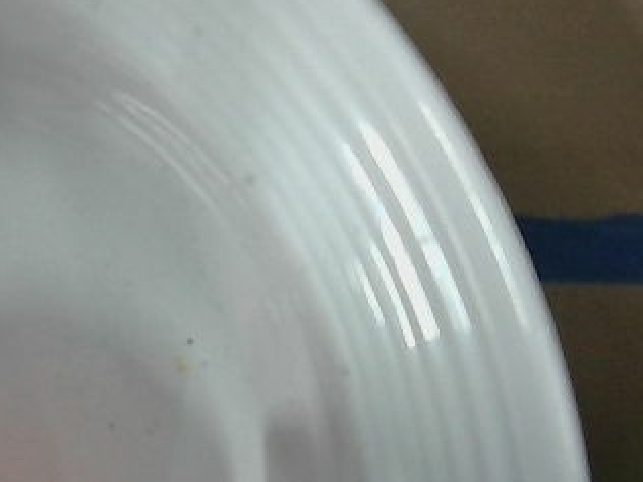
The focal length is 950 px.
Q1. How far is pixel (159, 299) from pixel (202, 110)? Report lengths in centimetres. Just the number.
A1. 4.7

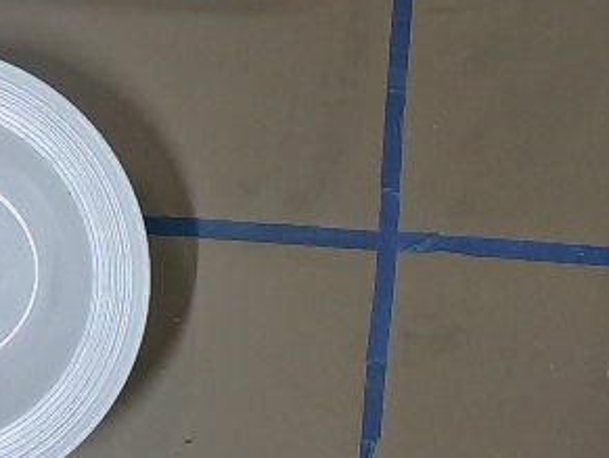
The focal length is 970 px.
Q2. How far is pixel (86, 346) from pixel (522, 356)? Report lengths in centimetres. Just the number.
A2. 21.7

